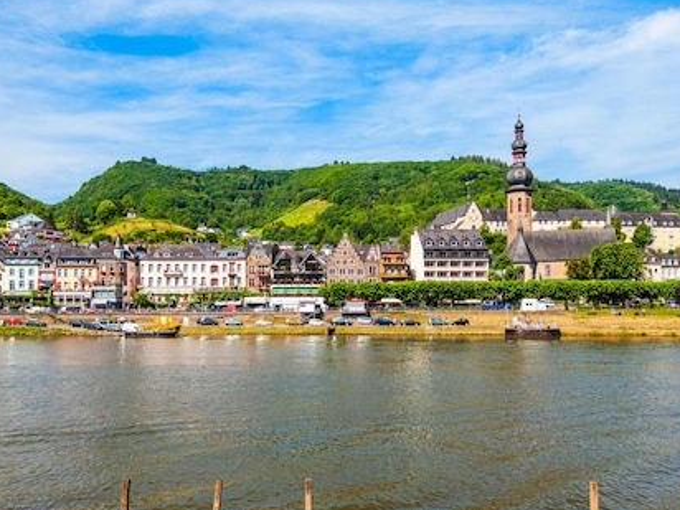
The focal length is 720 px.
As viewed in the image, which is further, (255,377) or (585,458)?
(255,377)

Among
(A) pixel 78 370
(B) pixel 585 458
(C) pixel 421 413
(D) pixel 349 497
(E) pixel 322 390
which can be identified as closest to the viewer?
(D) pixel 349 497

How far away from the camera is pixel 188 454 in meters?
26.2

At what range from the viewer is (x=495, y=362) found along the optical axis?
182 feet

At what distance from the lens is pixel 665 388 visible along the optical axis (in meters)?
42.7

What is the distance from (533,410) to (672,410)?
6.96 meters

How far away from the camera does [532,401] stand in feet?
124

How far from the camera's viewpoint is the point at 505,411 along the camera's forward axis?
115 ft

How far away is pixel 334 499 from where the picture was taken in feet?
69.4

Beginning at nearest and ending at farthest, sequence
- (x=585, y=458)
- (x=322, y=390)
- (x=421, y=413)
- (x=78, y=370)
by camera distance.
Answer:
(x=585, y=458)
(x=421, y=413)
(x=322, y=390)
(x=78, y=370)

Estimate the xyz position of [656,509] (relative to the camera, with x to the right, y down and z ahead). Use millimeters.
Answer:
(9009, 7271, 20597)

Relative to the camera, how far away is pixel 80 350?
66.4m

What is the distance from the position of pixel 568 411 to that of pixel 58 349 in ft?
165

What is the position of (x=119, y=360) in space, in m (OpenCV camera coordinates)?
(-18.05, 8.69, 57.87)

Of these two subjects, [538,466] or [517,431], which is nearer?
[538,466]

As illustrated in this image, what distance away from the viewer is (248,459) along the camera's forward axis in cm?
2562

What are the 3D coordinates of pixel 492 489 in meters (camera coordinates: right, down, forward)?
(4.74, 7.30, 22.28)

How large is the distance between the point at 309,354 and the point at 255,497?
135ft

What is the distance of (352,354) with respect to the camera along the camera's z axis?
62.4 meters

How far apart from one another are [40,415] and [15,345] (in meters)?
41.4

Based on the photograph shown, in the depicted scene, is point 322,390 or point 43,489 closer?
point 43,489

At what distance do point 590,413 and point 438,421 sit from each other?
7.92 metres

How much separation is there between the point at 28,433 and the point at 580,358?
139 feet
